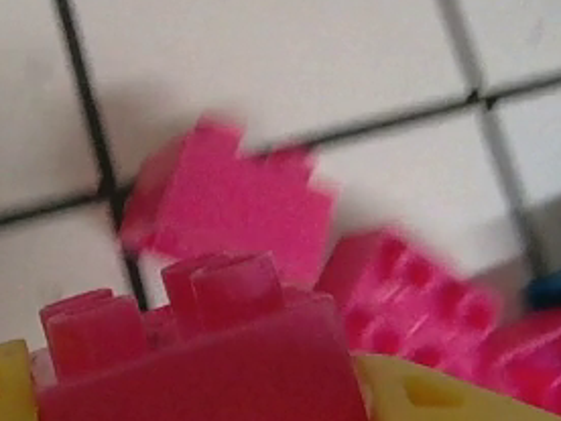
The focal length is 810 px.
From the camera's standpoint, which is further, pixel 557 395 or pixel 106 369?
pixel 557 395

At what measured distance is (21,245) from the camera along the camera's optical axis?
6.24 inches

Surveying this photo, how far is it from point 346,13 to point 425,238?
2.27 inches

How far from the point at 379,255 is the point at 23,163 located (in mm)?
75

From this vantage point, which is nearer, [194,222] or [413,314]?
[194,222]

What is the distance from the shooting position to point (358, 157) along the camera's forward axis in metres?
0.193

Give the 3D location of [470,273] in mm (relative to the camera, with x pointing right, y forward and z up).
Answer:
(45, 202, -14)

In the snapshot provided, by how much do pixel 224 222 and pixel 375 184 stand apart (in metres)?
0.060

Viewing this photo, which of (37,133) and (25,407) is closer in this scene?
(25,407)

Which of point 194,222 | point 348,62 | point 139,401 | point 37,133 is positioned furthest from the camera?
point 348,62

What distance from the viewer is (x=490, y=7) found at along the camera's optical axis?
21.6 centimetres

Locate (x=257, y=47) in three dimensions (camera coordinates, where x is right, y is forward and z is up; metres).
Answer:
(-0.005, 0.186, 0.038)

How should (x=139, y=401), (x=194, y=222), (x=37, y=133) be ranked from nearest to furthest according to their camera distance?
(x=139, y=401), (x=194, y=222), (x=37, y=133)

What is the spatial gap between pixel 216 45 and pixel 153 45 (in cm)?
1.5

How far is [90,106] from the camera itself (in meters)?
0.168

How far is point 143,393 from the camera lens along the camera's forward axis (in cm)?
7.5

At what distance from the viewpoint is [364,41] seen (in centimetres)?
19.9

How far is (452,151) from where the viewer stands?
0.204m

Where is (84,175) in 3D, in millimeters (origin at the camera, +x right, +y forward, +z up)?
(-41, 166, 7)

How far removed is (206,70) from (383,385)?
10.9 cm

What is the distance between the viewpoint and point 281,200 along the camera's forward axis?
5.90 inches

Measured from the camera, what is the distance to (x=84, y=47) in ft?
0.554

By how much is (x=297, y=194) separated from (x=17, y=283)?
5.8cm
